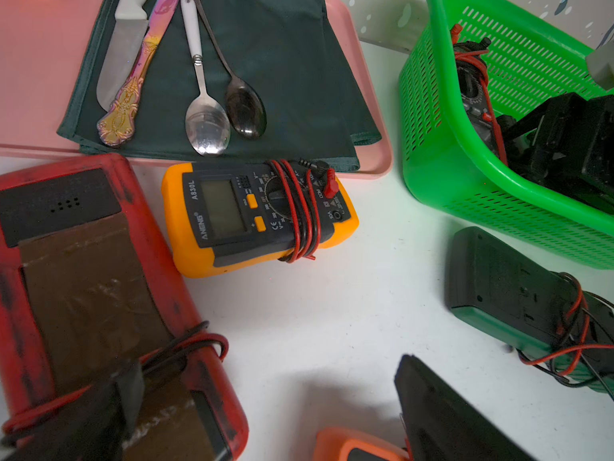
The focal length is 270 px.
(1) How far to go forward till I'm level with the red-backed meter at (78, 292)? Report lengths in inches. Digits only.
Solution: 1.7
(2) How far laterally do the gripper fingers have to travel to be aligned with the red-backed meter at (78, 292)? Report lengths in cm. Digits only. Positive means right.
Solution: -9.8
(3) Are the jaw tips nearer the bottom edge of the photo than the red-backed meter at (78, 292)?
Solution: yes
